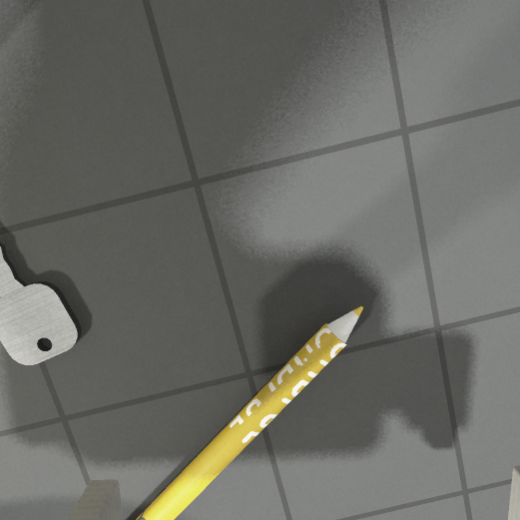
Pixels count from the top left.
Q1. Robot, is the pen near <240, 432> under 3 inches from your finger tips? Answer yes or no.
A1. Yes.

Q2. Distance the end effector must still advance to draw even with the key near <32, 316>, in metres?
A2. Depth-wise, along the approach, the key near <32, 316> lies in front of the fingers by 0.028 metres.

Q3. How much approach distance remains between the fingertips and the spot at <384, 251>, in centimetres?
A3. In the pointing direction, the distance still to close between the jaws and the spot at <384, 251> is 3.2 centimetres.

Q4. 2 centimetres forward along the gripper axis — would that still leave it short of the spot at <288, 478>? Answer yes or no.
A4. Yes.

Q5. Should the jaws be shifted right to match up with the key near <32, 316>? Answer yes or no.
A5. No.

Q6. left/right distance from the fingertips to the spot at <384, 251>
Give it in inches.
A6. The lateral shift required before the jaws line up with the spot at <384, 251> is 0.8 inches to the right.

